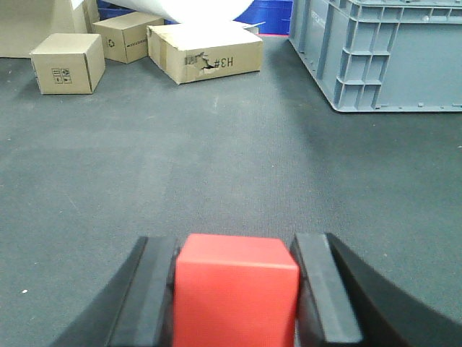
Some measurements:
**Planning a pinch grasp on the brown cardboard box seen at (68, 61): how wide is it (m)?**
Approximately 0.177 m.

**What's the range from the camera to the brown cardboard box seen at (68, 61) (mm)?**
It's about 779 mm away.

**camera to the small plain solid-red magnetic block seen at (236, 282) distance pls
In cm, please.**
I'd say 9.2 cm.

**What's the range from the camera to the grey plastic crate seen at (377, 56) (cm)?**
70.4 cm.

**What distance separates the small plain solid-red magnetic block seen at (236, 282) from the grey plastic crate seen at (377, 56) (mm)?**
Approximately 717 mm.

